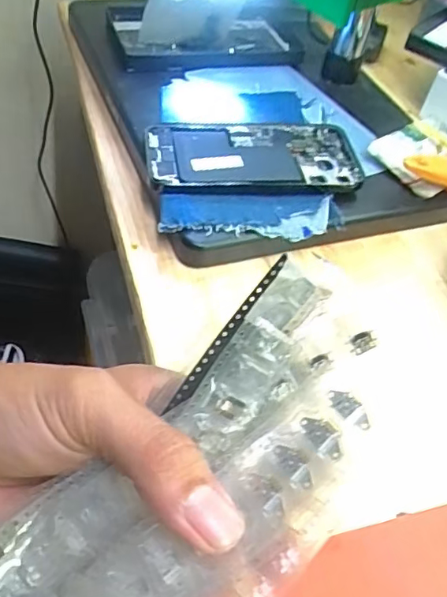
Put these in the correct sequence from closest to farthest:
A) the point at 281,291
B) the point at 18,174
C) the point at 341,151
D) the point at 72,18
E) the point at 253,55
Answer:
the point at 281,291 < the point at 341,151 < the point at 253,55 < the point at 72,18 < the point at 18,174

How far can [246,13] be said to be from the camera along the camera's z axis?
49.4cm

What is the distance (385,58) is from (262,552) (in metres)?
0.54

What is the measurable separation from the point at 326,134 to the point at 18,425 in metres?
0.35

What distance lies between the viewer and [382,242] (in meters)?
0.41

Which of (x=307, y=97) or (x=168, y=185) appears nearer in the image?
(x=168, y=185)

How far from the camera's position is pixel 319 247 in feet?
1.32

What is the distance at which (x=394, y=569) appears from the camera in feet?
0.82

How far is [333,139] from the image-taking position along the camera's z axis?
42.9 centimetres

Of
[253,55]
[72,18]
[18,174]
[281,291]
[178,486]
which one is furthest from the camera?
[18,174]

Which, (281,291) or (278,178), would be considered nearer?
(281,291)

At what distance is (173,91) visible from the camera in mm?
457

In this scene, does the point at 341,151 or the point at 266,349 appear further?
the point at 341,151

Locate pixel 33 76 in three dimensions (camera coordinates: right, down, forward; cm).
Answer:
(-24.7, -28.7, 71.4)

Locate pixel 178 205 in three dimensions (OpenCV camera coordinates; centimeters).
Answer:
(-3.1, -6.3, 37.6)

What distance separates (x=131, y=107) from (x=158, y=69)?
0.06 metres

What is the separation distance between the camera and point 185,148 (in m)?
0.41

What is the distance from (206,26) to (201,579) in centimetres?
46.0

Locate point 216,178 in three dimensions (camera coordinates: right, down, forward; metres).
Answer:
(-0.005, -0.084, 0.391)

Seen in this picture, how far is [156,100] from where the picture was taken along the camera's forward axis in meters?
0.45

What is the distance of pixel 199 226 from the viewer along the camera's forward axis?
36.5 centimetres

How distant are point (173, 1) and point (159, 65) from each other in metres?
0.06

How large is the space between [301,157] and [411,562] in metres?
0.28
